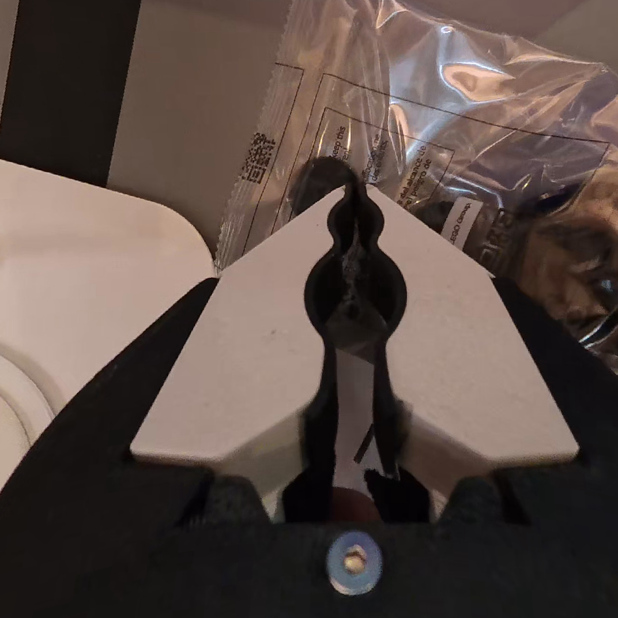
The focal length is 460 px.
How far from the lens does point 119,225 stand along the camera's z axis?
17.2 centimetres

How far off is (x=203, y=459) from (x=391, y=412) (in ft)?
0.089

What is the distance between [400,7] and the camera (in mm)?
132

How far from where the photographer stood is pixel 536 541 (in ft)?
0.174

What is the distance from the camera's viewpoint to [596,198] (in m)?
0.123

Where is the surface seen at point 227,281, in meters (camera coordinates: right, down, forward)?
(-0.016, -0.007, 0.097)

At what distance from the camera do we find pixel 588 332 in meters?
0.129

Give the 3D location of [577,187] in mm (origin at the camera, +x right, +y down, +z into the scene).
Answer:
(79, -36, 124)

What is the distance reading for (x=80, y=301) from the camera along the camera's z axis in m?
0.183

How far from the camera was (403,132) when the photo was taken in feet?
0.454

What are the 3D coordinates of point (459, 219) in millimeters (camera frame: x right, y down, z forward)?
(46, -28, 135)

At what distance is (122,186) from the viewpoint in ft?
0.564

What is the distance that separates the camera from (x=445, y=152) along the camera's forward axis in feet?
0.442
